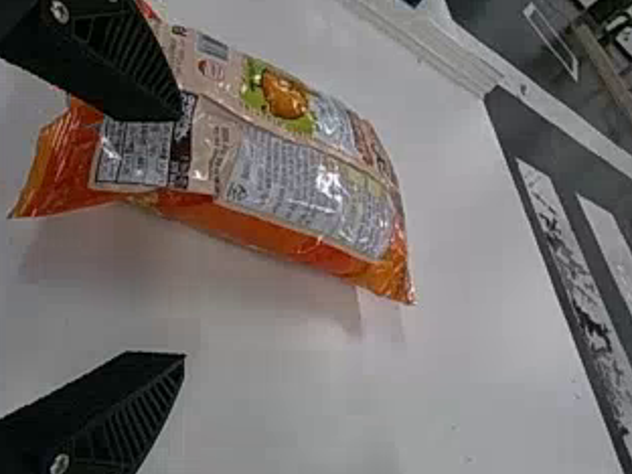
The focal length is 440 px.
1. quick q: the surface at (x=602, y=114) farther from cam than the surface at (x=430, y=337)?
Yes.
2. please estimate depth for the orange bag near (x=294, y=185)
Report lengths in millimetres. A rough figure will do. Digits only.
248
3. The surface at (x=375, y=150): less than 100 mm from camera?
No.
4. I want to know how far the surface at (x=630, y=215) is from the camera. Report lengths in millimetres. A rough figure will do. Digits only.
3610
